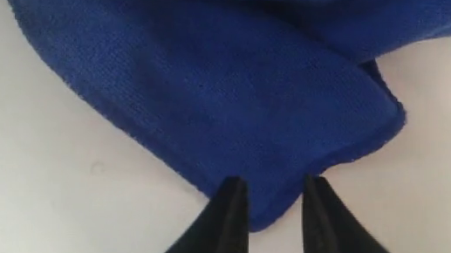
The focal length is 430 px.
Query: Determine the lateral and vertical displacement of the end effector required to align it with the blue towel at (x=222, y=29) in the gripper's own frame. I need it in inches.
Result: left 0.7 in; up 1.7 in
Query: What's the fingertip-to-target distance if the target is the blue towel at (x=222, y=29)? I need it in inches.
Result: 2.3 in
